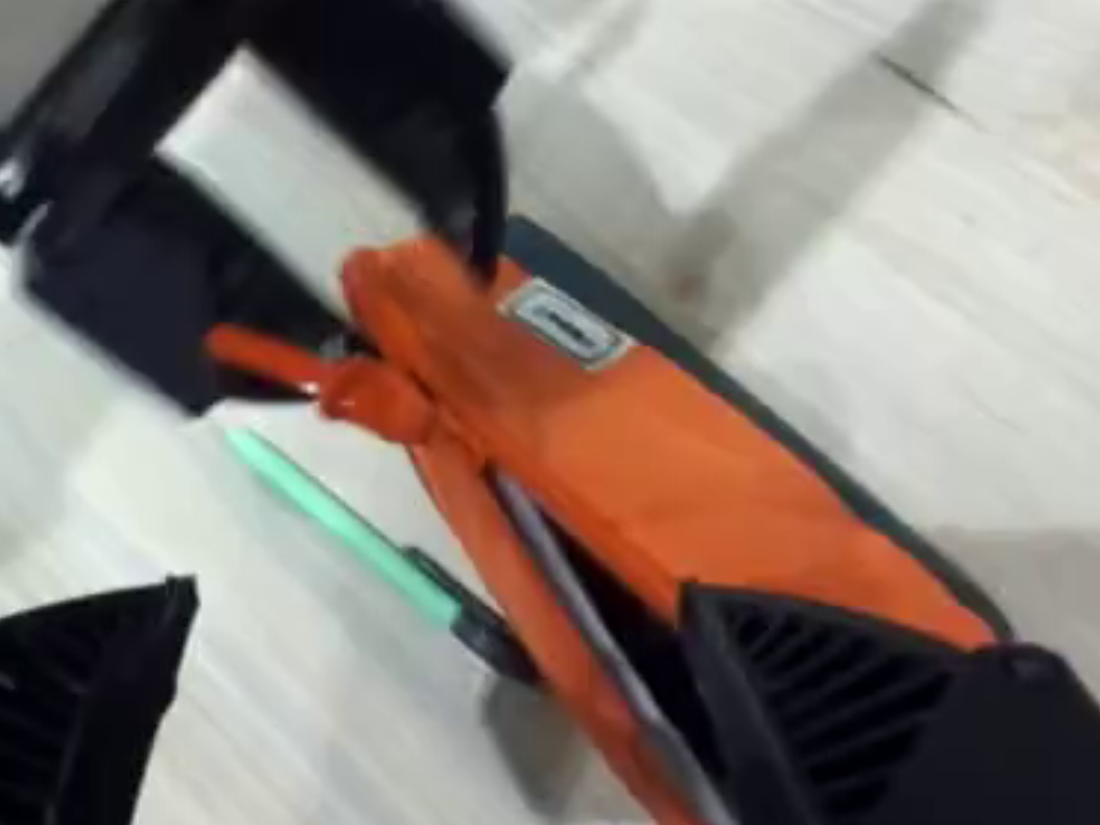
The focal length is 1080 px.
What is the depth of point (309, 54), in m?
0.23
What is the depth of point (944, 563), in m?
0.31
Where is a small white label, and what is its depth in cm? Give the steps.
Position in the image: (542, 306)
Opposite edges: (516, 290), (616, 359)
Size in pixels = √((616 − 516)² + (359 − 290)²) = 121 px
True size ≈ 3.7 cm
Distance = focal length × true size ÷ size in pixels = 1080 × 3.7 ÷ 121 = 33.0 cm
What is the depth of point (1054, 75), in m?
0.30
